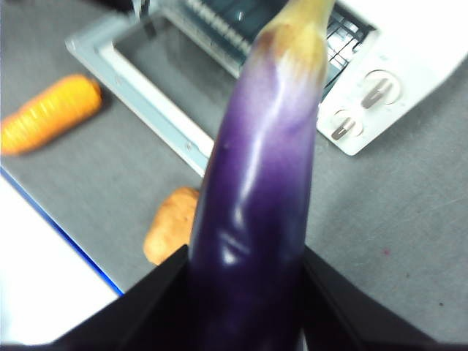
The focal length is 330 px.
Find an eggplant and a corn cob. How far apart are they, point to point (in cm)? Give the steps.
Eggplant: at (263, 168), depth ≈ 9.1 cm
Corn cob: at (51, 112), depth ≈ 38.1 cm
Gap in the image plane ≈ 23.3 cm
Depth gap = 38.1 − 9.1 = 29.0 cm
Distance = √(gap in the image plane² + depth gap²) = √(23.3² + 29.0²) = 37.2 cm
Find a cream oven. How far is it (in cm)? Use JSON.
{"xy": [409, 44], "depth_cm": 26.6}
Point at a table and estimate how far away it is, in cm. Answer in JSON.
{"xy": [395, 220], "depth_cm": 43.9}
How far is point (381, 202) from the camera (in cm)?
44.5
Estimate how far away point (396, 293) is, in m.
0.408
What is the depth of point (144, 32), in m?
0.475
